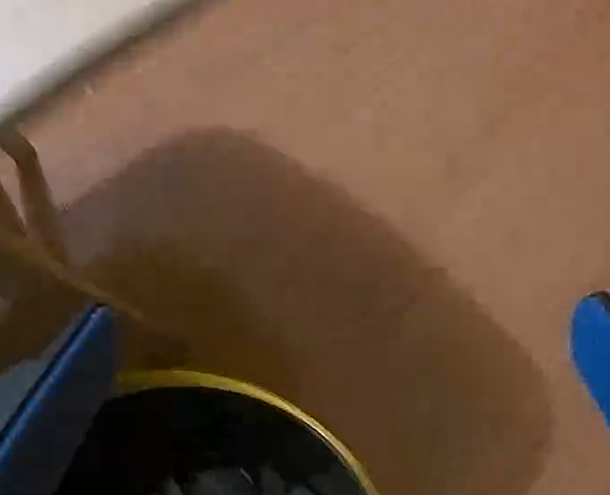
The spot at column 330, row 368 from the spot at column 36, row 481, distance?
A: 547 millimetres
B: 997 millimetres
A
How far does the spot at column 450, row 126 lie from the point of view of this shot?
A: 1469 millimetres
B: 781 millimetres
B
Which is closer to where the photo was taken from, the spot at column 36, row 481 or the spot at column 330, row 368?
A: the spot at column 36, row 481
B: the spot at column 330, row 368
A
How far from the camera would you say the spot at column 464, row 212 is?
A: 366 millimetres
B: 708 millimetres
B
